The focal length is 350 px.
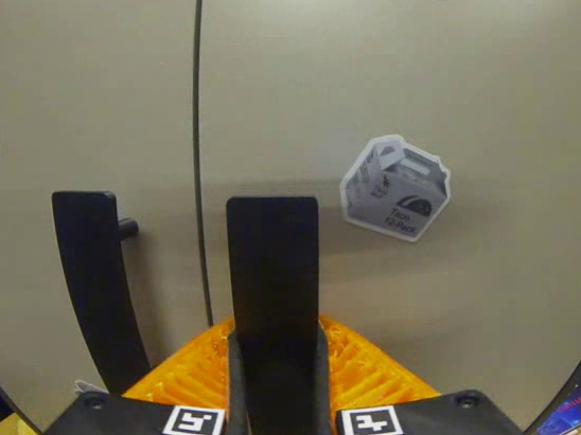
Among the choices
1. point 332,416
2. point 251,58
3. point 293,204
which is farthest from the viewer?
point 251,58

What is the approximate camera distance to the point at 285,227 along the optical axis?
10.8 cm

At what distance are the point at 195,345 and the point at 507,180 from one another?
0.155 meters

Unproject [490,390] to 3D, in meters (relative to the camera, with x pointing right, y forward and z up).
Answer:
(0.126, 0.165, -0.131)

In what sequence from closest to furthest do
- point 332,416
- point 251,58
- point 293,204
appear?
1. point 332,416
2. point 293,204
3. point 251,58

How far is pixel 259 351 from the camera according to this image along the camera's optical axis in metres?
0.118

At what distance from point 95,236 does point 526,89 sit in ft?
0.648

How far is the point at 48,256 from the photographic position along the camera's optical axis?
0.514 ft

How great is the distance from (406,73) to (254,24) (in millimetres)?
71

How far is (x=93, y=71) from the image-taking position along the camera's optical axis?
13.3cm

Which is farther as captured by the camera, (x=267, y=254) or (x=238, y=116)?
(x=238, y=116)

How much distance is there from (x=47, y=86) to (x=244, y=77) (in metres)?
0.112

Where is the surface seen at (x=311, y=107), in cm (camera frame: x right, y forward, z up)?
(0.9, 13.3, 5.1)

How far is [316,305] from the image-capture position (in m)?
0.116

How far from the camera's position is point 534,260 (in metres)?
0.143

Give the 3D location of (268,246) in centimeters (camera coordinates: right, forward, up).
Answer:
(-0.7, 11.0, -1.1)

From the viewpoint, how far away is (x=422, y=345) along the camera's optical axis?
6.16 inches

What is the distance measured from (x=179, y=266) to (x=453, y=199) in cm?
12.8

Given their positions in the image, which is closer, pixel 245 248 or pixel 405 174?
pixel 245 248

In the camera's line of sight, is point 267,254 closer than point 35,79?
Yes

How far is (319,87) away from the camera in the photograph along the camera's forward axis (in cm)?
13.1

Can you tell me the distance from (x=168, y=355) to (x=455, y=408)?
14.9 centimetres

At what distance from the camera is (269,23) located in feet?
0.411
